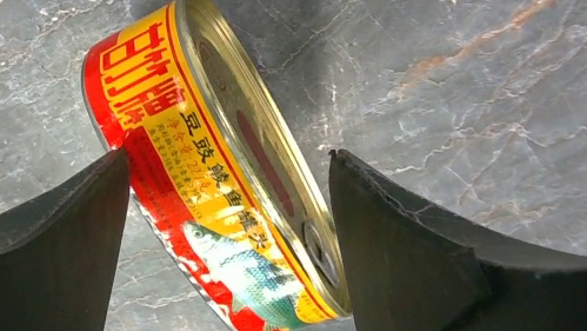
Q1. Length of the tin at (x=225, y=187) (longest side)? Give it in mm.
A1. approximately 127 mm

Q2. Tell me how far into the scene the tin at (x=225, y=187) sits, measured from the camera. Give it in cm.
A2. approximately 14.8 cm

